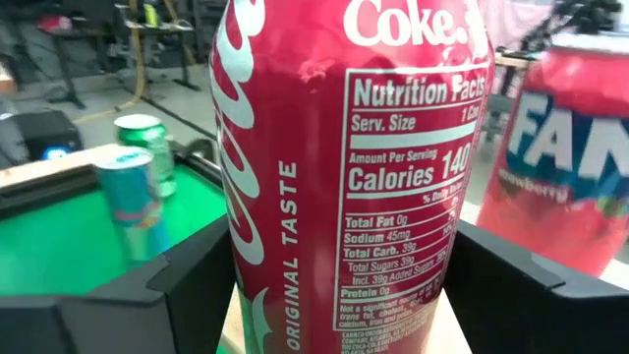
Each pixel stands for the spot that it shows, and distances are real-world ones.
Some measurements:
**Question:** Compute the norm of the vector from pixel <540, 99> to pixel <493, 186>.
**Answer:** Looks like 0.051 meters.

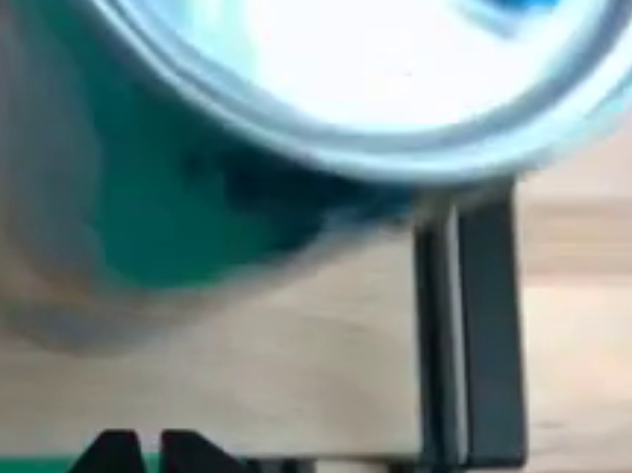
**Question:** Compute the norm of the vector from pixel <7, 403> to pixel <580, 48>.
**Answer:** Looks like 0.134 meters.

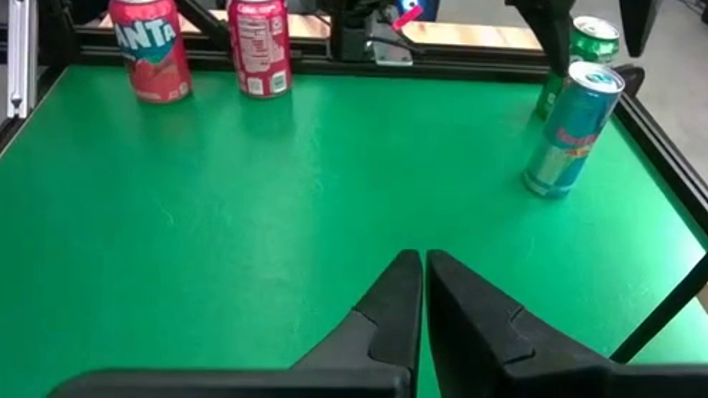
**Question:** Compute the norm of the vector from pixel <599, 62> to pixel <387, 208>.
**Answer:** Looks like 0.300 meters.

